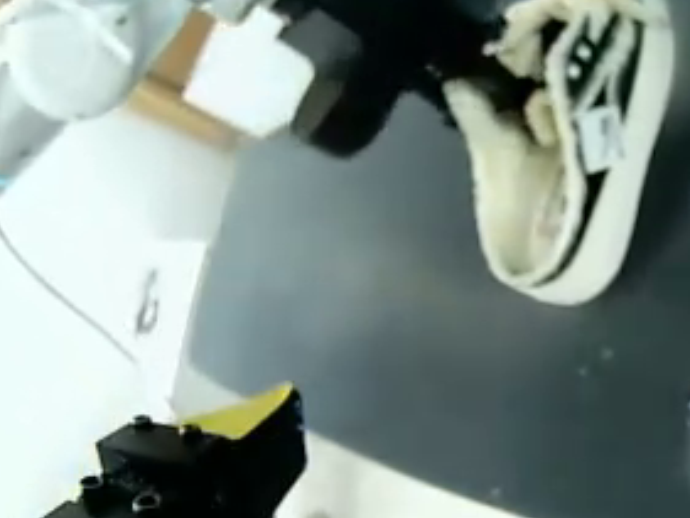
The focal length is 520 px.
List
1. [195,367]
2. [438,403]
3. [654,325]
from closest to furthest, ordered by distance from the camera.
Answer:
1. [654,325]
2. [438,403]
3. [195,367]

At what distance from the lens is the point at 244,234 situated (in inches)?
28.79

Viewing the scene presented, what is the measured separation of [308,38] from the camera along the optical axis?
0.254 metres

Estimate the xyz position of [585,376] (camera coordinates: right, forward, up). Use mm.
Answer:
(138, 279, -72)

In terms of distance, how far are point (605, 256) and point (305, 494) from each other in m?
1.646

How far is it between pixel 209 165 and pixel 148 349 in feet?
1.978

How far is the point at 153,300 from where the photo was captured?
1456 millimetres

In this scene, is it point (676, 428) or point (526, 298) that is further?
point (526, 298)

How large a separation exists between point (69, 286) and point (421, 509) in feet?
3.768

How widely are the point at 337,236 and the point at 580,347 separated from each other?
0.298 metres

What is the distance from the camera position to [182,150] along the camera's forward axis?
5.173ft

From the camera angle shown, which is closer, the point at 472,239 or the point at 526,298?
the point at 526,298

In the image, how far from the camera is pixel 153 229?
1543 millimetres

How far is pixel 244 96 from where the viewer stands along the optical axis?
69.3 cm

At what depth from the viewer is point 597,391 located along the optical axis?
0.884 ft

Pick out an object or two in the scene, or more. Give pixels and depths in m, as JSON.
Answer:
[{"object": "shoe", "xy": [573, 138], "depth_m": 0.246}]

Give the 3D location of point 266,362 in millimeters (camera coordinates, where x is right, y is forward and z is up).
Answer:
(-93, 582, -115)

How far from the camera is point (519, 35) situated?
28.6 centimetres
